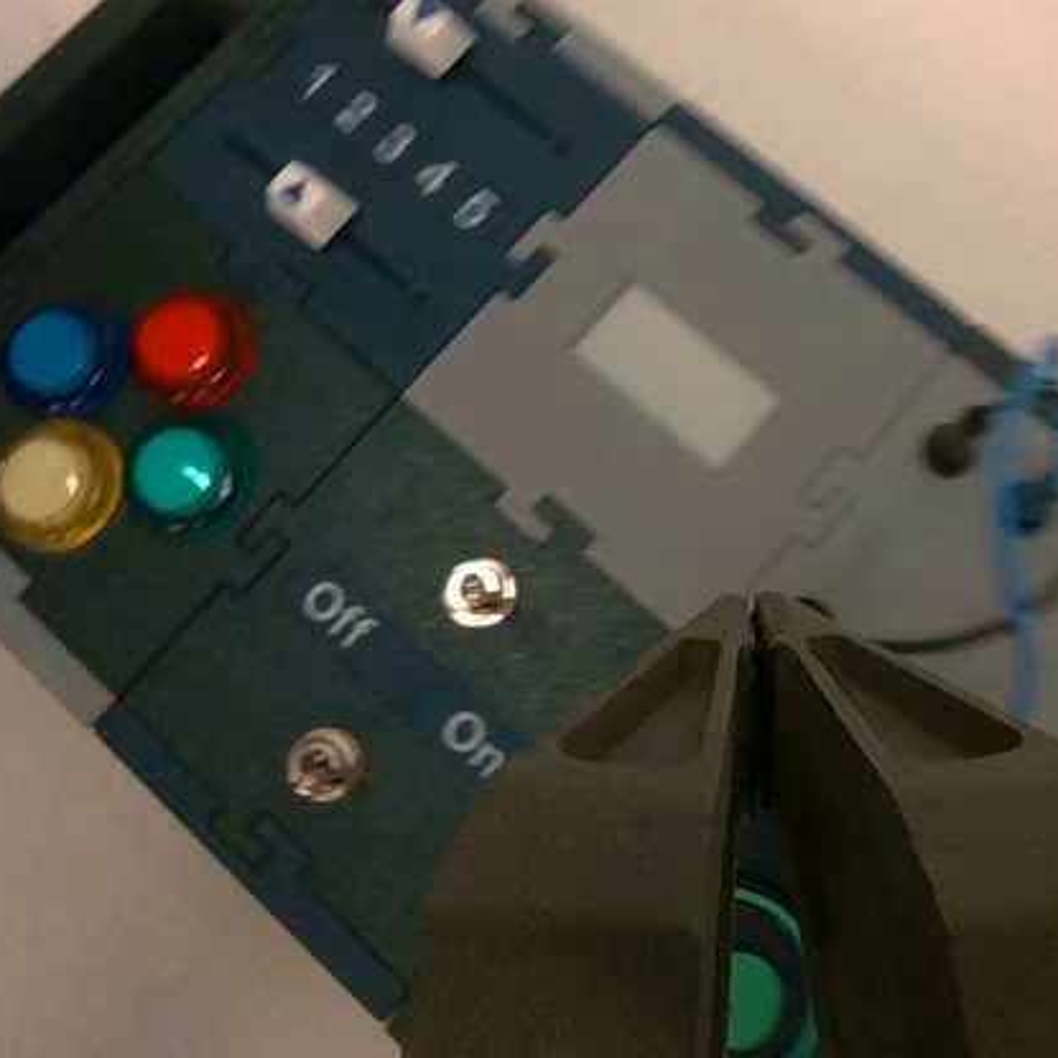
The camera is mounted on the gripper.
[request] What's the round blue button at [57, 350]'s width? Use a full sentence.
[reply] The physical width of the round blue button at [57, 350] comes out to 2.3 cm.
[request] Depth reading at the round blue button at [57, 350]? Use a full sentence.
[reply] The distance from the camera to the round blue button at [57, 350] is 27.1 cm.
